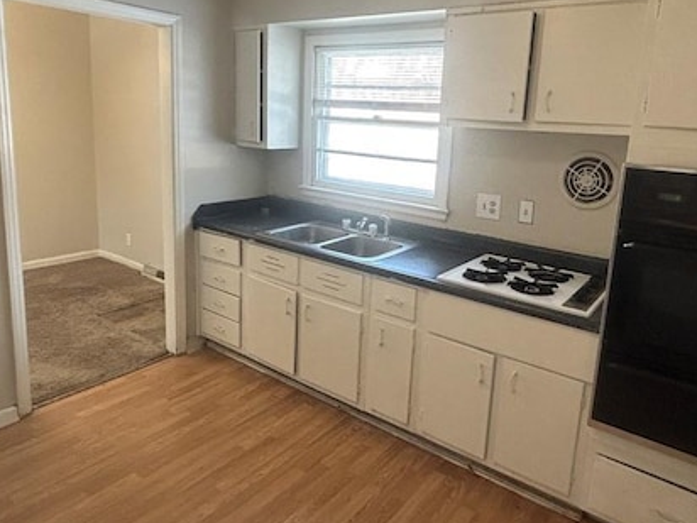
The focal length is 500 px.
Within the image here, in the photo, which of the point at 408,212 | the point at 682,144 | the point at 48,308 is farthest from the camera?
the point at 48,308

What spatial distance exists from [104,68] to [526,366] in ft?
15.9

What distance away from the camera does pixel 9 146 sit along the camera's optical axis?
247 cm

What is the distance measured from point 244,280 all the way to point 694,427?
241cm

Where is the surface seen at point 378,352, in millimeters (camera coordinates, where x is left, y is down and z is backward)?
(-160, 455, -2614)

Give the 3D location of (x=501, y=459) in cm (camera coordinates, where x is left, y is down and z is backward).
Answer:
(-69, 87, -228)

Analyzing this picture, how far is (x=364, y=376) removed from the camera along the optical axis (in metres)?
2.72

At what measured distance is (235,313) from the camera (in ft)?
10.9

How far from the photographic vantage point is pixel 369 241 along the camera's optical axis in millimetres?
3110

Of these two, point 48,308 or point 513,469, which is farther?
point 48,308

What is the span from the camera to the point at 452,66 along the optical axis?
2.34 meters

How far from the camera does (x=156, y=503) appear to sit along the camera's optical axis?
226 centimetres

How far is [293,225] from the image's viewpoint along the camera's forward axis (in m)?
3.31

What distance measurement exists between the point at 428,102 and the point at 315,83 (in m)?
0.92

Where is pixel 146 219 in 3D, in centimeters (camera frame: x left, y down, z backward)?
(193, -43, -490)

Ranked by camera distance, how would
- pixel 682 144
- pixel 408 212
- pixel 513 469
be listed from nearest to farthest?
pixel 682 144 → pixel 513 469 → pixel 408 212

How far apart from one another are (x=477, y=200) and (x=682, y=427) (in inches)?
54.6

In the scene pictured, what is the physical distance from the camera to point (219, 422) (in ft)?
9.23

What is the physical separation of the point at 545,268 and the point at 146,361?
2561mm

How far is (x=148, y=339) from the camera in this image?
369 cm

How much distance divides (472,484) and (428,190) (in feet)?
5.14

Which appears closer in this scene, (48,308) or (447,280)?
(447,280)

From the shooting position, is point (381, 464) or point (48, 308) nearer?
point (381, 464)
